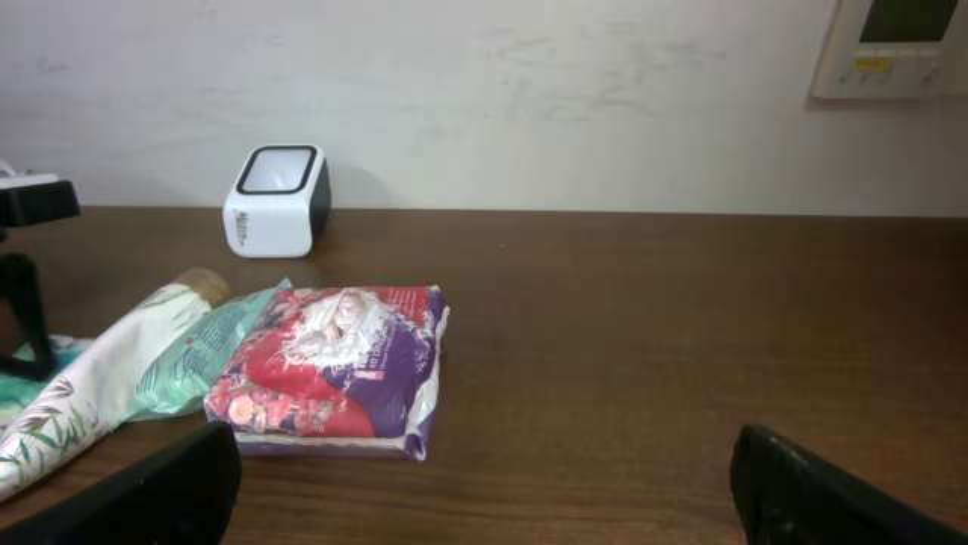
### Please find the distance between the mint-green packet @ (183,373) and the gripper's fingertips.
Approximately 275 mm.

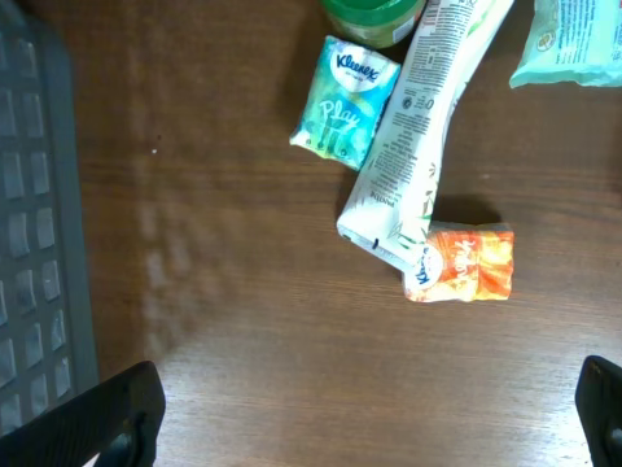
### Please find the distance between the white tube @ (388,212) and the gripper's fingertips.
Approximately 189 mm.

